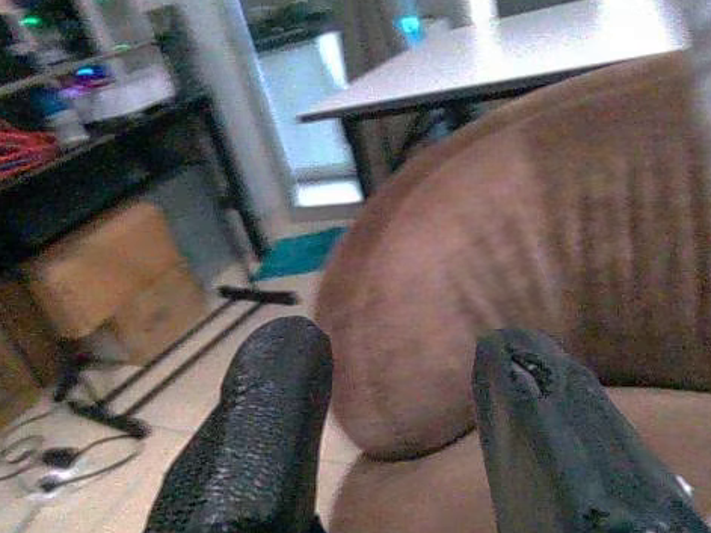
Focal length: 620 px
point (553, 236) z distance from camera (millimeters): 736
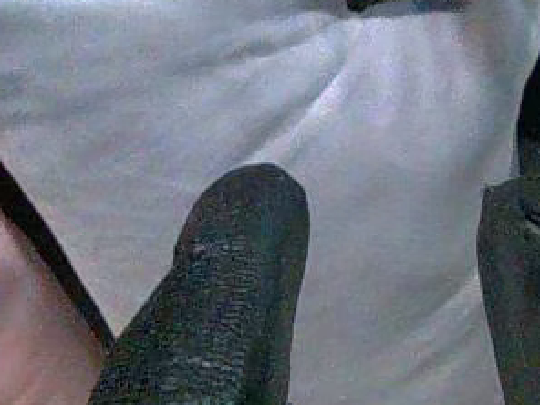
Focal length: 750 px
point (425, 351) z distance from camera (millimeters): 376
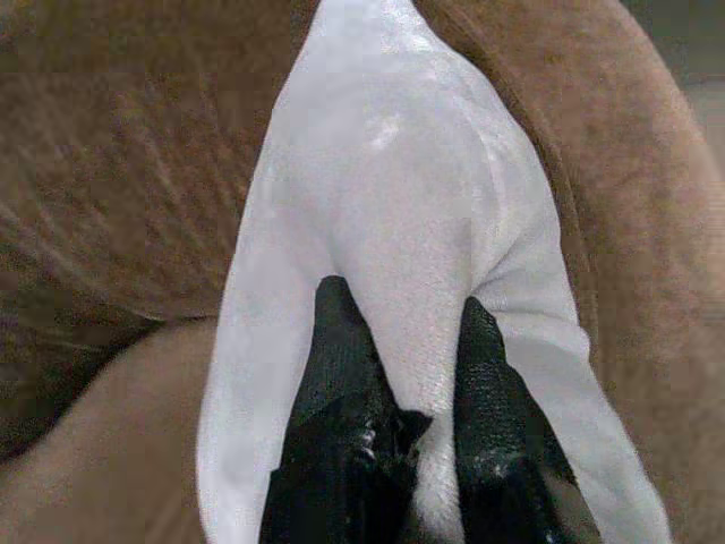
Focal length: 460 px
point (96, 270) z distance from camera (millimeters): 477
